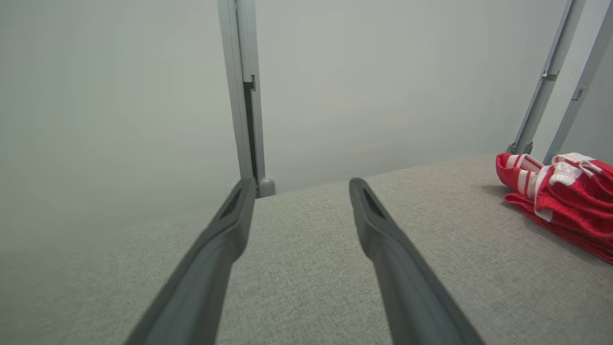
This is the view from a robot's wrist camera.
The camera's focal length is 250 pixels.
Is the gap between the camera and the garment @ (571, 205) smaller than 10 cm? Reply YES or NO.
NO
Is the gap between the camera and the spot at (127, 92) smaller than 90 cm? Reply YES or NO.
YES
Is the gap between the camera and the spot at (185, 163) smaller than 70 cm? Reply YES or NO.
YES
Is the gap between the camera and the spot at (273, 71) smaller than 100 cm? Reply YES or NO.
YES
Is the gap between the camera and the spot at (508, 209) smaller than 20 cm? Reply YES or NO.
NO
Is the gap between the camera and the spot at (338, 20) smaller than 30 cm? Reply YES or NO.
NO
